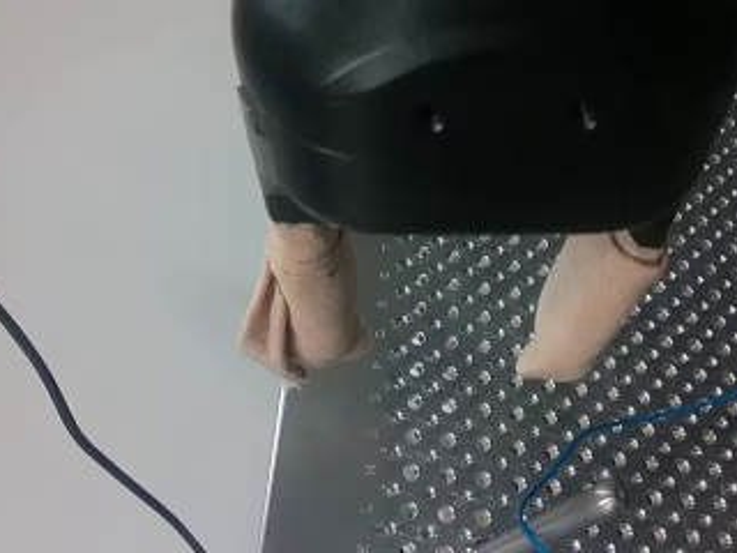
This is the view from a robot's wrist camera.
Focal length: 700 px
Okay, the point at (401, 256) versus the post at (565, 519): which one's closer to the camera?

the post at (565, 519)

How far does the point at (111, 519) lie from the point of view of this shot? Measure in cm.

about 34.8cm

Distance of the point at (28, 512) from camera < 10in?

no

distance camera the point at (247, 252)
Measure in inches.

about 17.0in

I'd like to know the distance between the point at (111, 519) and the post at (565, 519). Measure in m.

about 0.223m

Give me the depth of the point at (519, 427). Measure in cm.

about 39.2cm

